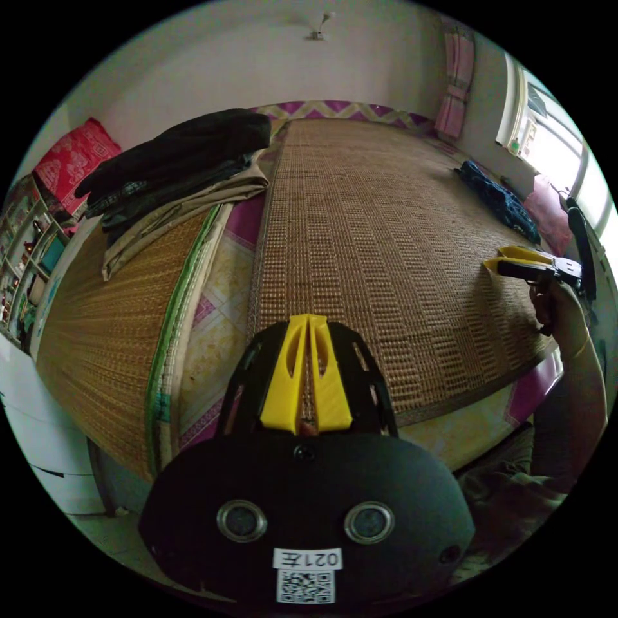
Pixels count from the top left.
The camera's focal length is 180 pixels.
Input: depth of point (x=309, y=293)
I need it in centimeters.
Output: 19.9 centimeters
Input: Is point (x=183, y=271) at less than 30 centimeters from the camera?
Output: yes
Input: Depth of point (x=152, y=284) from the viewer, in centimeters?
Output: 20.3 centimeters
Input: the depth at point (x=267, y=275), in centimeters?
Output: 21.0 centimeters
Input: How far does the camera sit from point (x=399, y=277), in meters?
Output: 0.211 meters
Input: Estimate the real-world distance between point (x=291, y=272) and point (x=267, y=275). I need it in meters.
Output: 0.029 meters
